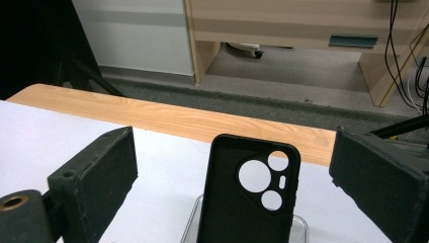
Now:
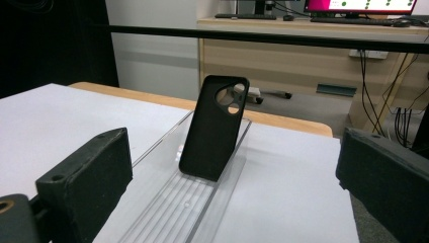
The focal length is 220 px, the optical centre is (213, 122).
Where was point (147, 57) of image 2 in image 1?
[121, 16]
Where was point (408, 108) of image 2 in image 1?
out of view
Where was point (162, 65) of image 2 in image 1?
[141, 25]
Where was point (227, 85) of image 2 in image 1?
[255, 154]
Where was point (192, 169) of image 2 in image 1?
out of view
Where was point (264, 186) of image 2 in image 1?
out of view
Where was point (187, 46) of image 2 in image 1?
out of view
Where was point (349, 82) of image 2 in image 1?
[370, 31]
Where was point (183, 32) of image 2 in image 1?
out of view
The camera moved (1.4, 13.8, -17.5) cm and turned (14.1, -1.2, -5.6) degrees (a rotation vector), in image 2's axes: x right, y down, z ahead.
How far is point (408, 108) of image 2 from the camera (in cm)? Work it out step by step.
Match in image 1: out of view, so can't triangulate
Depth ≈ 123.6 cm
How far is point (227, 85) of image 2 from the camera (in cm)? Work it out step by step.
Match in image 1: (255, 154)
Lens distortion: small
Corrected for the turn = (255, 154) rotated by (-14.1, 1.2, 5.6) degrees = (257, 217)
Disparity in y = 217 − 85 = 132 px
Pixels from centre = 217 − 122 = 95 px
Depth = (focal length × move down − pixels from centre × move ahead) / disparity = (220 × 13.8 − 95 × (-17.5)) / 132 = (3036 − (-1662.5)) / 132 = 4698.5 / 132 = 35.6 cm
